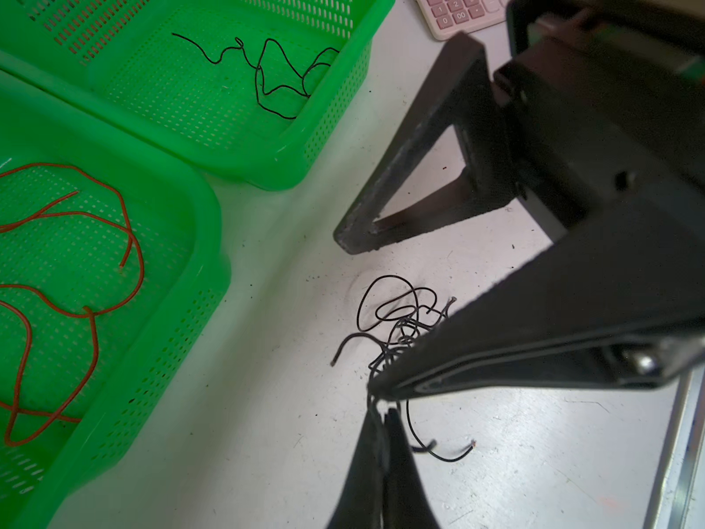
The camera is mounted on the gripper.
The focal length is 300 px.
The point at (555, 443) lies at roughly 9.0 in from the camera.
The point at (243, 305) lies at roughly 11.5 in from the camera.
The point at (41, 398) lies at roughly 11.2 in from the camera.
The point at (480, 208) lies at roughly 5.0 in from the camera.
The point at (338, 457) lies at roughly 9.7 in from the camera.
